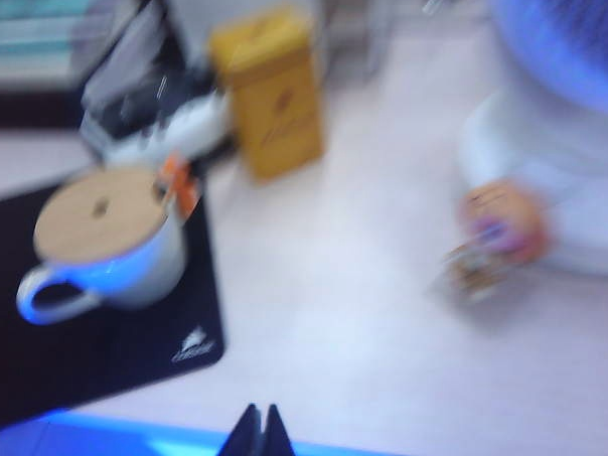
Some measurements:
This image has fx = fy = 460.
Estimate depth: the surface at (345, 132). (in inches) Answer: I'd estimate 19.8 inches.
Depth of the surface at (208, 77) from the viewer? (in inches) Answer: It's roughly 19.9 inches from the lens.
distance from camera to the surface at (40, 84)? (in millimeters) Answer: Roughly 560 millimeters from the viewpoint.
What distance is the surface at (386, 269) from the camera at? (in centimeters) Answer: Around 38.4 centimeters.
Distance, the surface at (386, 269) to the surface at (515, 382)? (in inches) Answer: Roughly 4.9 inches.
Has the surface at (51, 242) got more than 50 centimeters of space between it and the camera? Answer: no
